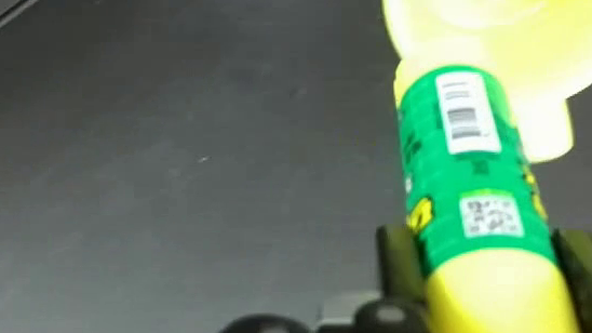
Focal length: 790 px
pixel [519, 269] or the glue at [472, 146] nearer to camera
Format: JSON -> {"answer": "pixel [519, 269]"}
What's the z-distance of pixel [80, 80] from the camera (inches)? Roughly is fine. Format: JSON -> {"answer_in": 15}
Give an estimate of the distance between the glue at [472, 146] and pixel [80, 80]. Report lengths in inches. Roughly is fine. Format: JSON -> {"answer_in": 10}
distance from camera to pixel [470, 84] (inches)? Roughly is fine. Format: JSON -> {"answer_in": 8}
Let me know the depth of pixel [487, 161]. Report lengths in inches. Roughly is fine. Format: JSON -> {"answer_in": 7}
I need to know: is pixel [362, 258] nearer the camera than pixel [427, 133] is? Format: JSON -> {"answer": false}
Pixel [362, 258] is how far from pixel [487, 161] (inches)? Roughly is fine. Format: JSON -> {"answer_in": 10}
